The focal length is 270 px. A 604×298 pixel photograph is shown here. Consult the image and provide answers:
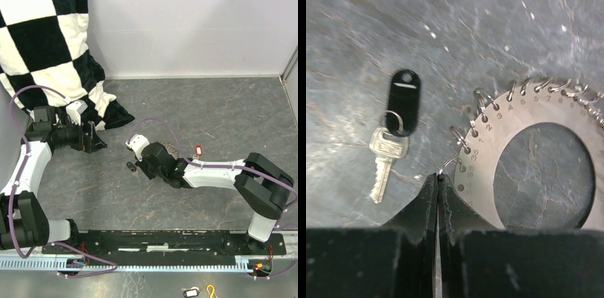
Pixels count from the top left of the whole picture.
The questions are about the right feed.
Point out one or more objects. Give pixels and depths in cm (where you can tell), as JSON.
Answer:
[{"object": "black-headed key", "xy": [403, 102], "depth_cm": 18.9}, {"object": "keyring", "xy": [490, 149]}]

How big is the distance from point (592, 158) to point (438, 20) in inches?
6.13

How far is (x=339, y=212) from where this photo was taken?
0.600ft

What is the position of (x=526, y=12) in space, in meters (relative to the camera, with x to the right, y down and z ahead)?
(0.054, -0.103, 0.205)

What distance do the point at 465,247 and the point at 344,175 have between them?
0.17 metres

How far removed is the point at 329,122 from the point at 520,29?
0.16m

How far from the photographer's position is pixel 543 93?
20.3 centimetres

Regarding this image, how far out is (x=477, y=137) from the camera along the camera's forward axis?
0.646ft

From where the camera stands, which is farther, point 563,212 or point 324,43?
point 563,212

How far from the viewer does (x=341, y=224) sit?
0.18 meters

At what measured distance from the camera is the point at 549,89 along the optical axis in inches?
8.03

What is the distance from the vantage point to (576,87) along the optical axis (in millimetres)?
210

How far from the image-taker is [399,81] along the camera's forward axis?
0.622 feet

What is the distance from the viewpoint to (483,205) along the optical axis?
0.20m

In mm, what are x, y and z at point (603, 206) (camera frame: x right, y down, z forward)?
(113, 45, 211)

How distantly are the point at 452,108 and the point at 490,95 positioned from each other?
2.9 cm

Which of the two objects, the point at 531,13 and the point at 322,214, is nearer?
the point at 322,214

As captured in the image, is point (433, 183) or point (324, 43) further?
point (324, 43)
